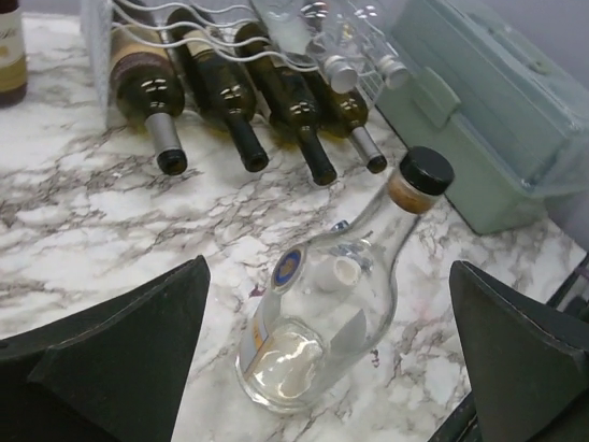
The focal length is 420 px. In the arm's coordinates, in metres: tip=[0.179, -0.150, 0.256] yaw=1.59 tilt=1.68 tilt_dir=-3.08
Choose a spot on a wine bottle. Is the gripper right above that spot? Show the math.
Wine bottle: at (144, 82)
Where the gripper would land: below the image
Gap right in the image ≈ -0.165 m
Gap up in the image ≈ 0.338 m
Image right, in the arm's axes = (cos(yaw), sin(yaw)) = (cos(1.59), sin(1.59)) = (-0.019, 1.000)
Image up, in the arm's axes = (-sin(yaw), cos(yaw)) = (-1.000, -0.019)
Move = gap right · image right + gap up · image up = -0.165 · (-0.019, 1.000) + 0.338 · (-1.000, -0.019) = (-0.335, -0.171) m
New position = tip + move = (0.179, -0.150) + (-0.335, -0.171) = (-0.156, -0.321) m
Distance to move = √((-0.335)² + (-0.171)²) = 0.376 m
Lined up (within 0.02 m)? 0.376 ≥ 0.02, so no
